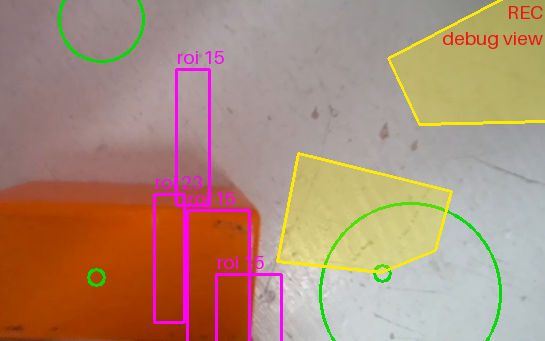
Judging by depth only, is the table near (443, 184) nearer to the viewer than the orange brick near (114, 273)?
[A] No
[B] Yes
A
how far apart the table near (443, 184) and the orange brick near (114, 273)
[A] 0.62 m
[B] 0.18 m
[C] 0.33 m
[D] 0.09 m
D
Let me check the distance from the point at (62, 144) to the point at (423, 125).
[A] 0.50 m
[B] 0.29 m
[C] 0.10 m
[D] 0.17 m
C
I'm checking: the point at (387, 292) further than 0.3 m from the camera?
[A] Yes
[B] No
B
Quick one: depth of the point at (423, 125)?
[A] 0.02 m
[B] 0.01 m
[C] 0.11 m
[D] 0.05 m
C
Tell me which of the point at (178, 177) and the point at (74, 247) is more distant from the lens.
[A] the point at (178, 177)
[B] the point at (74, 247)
A
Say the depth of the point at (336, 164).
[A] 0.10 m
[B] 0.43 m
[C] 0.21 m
A
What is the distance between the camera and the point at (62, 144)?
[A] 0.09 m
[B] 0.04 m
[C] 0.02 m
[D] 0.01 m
A
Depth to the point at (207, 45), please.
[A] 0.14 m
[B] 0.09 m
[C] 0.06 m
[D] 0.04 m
B
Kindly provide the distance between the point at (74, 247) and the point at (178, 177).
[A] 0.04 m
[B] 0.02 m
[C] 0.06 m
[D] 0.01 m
A
